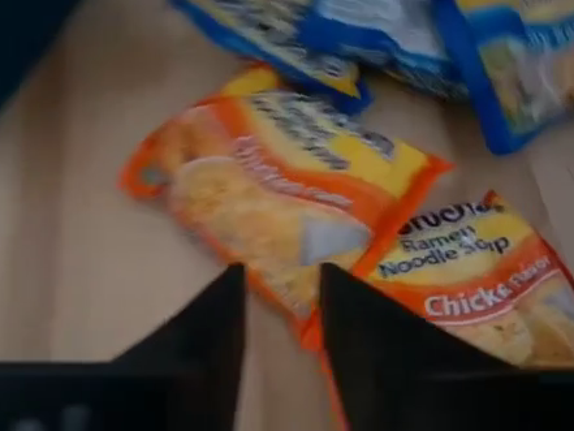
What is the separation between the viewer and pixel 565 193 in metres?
0.288

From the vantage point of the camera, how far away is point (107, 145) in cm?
26.7

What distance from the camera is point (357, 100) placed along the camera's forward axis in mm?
264

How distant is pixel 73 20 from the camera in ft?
0.984

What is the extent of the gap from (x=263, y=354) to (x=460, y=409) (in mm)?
193

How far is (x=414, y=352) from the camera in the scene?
64mm

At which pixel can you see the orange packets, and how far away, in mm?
(287, 188), 224 mm

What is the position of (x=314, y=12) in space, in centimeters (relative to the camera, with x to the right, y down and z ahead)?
(1.6, -12.0, 25.0)

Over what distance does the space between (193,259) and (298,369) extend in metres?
0.086

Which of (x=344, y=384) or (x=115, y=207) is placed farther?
(x=115, y=207)

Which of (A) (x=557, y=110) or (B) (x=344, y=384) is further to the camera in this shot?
(A) (x=557, y=110)

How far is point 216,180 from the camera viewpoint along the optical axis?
227 millimetres

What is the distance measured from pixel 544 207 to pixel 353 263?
0.147 metres

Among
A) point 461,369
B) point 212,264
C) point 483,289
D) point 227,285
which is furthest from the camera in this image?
point 212,264

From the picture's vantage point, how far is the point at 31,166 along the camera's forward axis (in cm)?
25.7

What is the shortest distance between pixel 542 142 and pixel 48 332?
33.5 cm

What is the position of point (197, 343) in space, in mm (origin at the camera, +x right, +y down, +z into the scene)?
(-14, 20, 64)

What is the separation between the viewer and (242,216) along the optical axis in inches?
8.76
